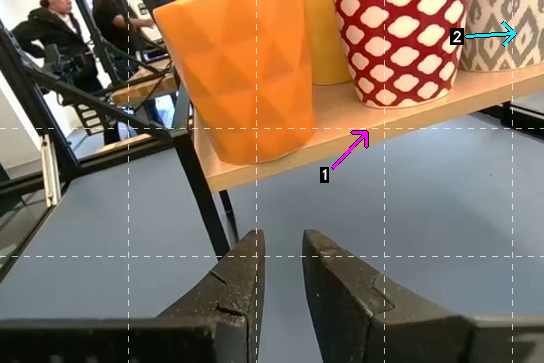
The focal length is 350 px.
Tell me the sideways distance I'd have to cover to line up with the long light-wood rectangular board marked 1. It's 5.6 cm right.
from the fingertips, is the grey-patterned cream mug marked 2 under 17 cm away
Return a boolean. False
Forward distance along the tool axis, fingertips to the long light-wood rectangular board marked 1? 12.1 cm ahead.
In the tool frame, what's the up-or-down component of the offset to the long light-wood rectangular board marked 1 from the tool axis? Moving 1.5 cm up aligns it.
